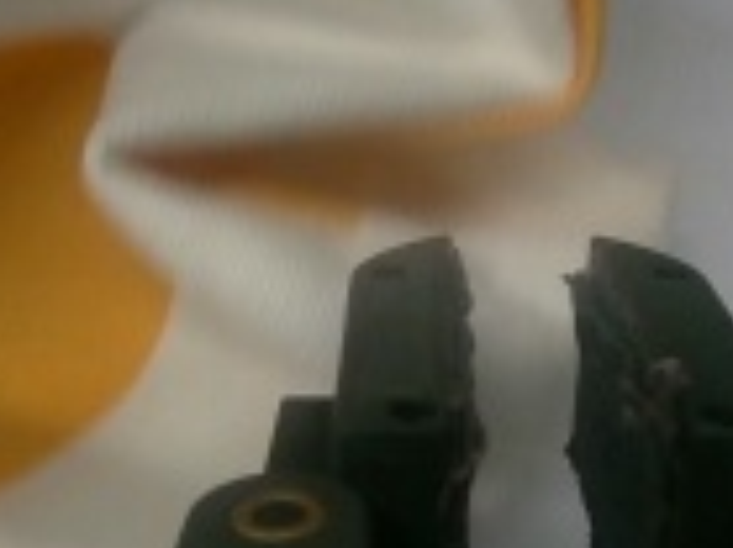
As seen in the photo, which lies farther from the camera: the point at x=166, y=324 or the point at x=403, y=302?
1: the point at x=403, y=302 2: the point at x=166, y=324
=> 2
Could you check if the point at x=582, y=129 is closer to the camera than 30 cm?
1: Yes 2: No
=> 1
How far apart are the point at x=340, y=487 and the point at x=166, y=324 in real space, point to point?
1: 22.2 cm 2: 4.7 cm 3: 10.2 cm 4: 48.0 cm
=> 3
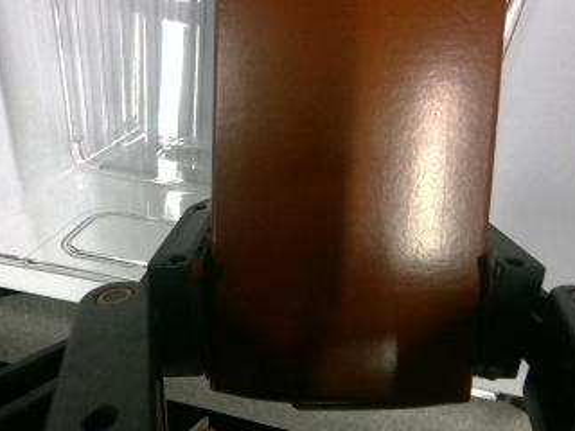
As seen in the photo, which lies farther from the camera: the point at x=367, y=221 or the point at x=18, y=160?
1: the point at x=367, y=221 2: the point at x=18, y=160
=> 2
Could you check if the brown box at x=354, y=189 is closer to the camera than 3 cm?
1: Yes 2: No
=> 2
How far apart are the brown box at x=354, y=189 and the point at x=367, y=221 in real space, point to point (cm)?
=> 0.7 cm.
